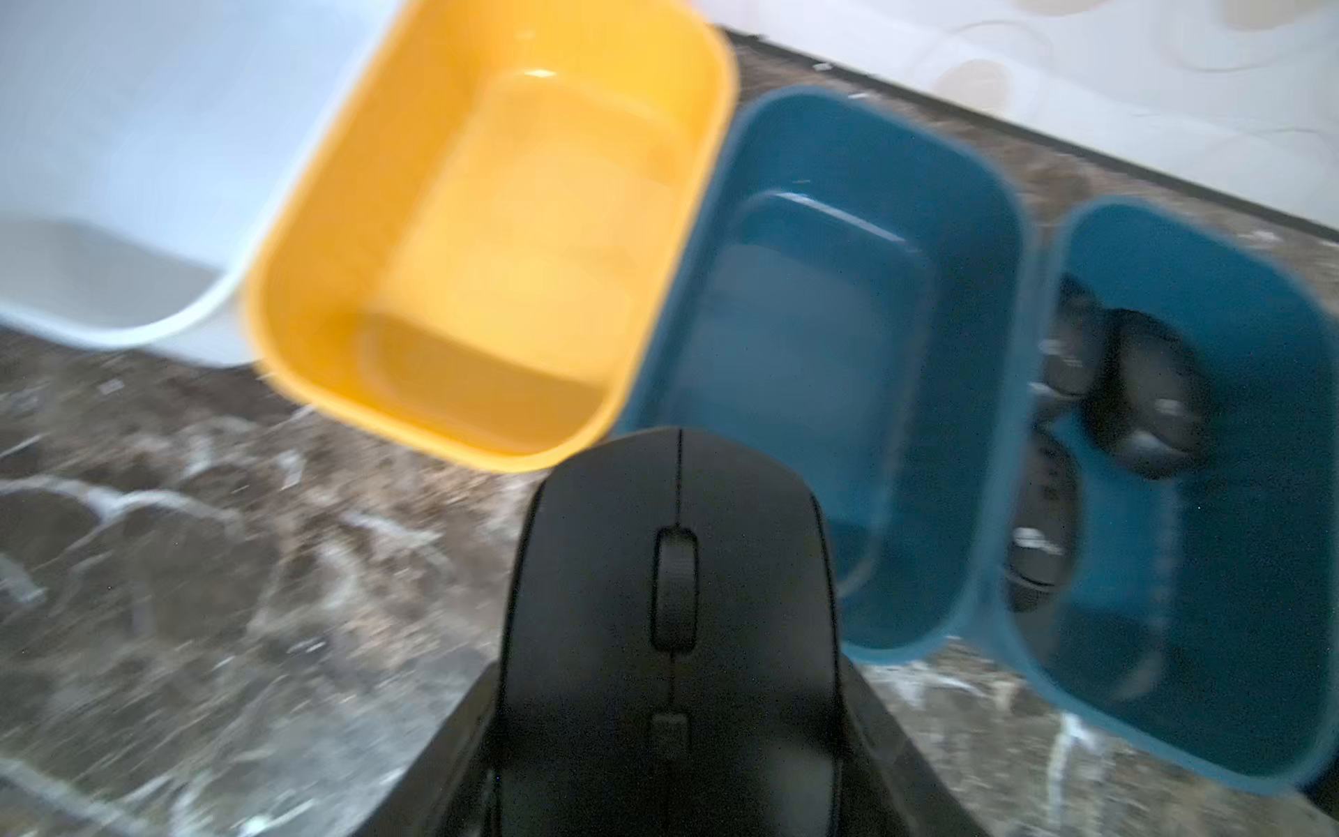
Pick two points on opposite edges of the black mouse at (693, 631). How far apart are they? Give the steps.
Actual size ≈ 5.2 cm
Edge pixels: (504, 633), (836, 631)
Size in pixels = √((836 - 504)² + (633 - 631)²) = 332 px
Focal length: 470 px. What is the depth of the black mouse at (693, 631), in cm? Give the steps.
Depth = focal length · actual size / size in pixels = 470 · 5.2 / 332 = 7.4 cm
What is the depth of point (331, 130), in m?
0.209
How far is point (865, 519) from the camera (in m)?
0.261
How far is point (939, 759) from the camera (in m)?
0.242
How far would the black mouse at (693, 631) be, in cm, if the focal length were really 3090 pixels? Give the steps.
Depth = focal length · actual size / size in pixels = 3090 · 5.2 / 332 = 48.4 cm
